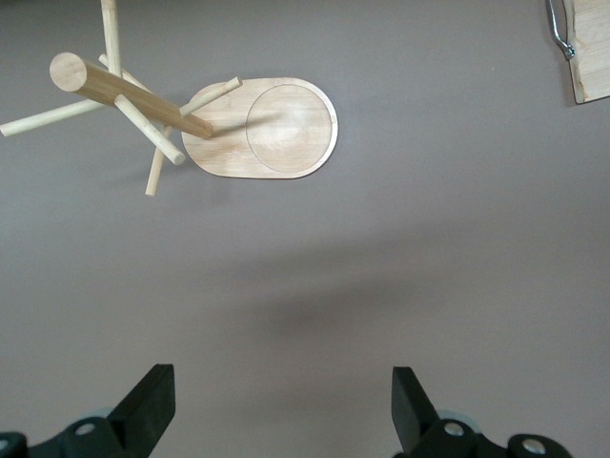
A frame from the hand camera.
Pixel column 571, row 307 sits 54.1 centimetres from the camera.
The distance from the camera to pixel column 84, row 383 is 58.6 centimetres.
Seen from the camera, pixel column 344, row 379 lies at a depth of 57.0 centimetres.
In the real scene, pixel column 111, row 221 and pixel column 495, row 196 are separated by 56.0 centimetres, point to point.
